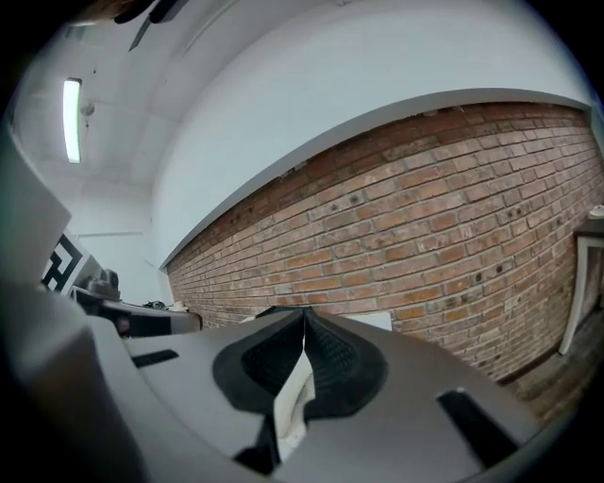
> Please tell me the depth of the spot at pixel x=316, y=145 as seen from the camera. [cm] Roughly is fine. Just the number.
48
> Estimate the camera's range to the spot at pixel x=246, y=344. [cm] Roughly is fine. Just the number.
5
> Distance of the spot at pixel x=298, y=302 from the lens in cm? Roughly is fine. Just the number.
66
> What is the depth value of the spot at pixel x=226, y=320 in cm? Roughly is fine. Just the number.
100
